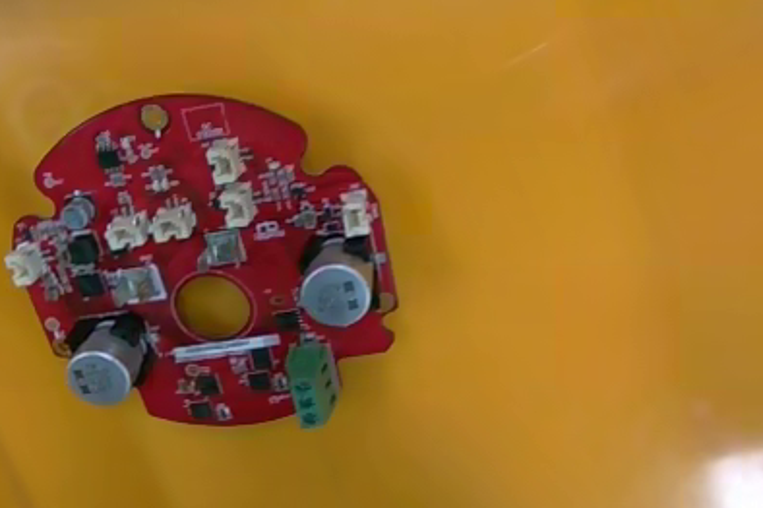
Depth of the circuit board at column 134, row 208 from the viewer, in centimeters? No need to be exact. Approx. 18cm.
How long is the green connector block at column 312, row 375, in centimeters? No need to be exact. Approx. 2cm.
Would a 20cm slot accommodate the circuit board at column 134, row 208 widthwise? Yep.
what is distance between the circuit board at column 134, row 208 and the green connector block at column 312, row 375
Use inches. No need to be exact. Approx. 2in.
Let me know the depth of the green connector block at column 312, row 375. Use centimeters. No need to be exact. Approx. 18cm.
